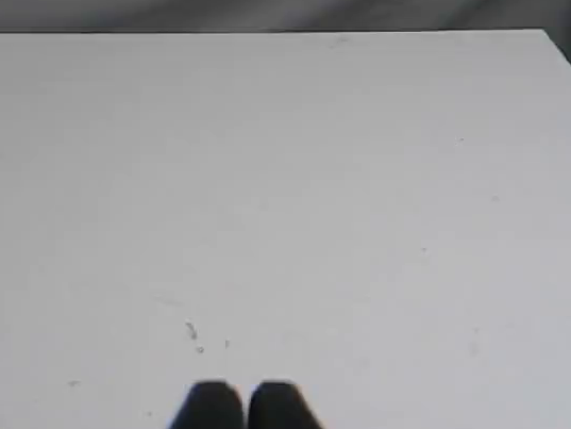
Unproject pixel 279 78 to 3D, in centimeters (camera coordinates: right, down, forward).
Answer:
(-0.4, -8.3, 58.5)

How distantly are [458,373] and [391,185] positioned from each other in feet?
0.444

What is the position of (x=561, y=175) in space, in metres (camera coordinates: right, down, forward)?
(0.141, -0.020, 0.500)

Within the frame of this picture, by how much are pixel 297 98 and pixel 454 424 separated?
0.860 ft

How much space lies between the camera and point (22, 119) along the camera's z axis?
1.723 ft

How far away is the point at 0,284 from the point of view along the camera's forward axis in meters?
0.402

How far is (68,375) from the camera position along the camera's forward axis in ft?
1.177

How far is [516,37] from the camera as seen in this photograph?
650 mm

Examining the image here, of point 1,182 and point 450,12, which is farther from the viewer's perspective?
point 450,12

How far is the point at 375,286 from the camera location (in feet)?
1.356

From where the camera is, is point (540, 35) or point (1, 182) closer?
point (1, 182)

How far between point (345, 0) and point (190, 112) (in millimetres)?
592

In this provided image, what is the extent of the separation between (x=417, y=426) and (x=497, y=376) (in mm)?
44

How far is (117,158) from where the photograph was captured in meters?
0.495

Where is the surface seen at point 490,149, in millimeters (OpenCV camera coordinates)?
(109, -35, 518)

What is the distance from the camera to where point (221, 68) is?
0.594 metres

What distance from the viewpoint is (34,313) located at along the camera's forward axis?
1.271 feet

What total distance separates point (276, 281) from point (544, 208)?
0.146 m

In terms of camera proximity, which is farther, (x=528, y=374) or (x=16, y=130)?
(x=16, y=130)

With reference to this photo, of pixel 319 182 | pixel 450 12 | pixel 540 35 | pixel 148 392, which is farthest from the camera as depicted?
pixel 450 12

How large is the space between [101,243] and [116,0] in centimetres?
66.7

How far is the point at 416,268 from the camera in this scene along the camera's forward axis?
425 millimetres

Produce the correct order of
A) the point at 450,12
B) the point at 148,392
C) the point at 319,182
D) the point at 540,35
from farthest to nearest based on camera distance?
1. the point at 450,12
2. the point at 540,35
3. the point at 319,182
4. the point at 148,392
